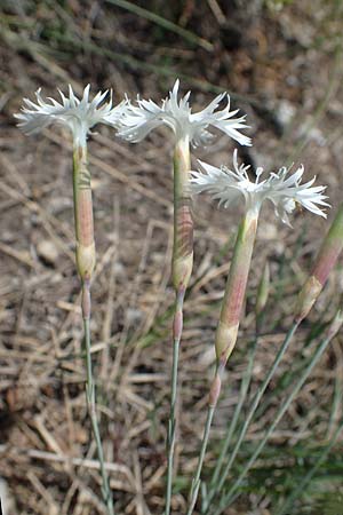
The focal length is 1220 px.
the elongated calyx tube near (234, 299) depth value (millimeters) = 210
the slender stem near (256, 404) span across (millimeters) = 1
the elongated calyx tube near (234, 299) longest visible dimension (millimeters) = 34
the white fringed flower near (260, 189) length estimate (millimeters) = 23
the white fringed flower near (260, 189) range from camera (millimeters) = 202
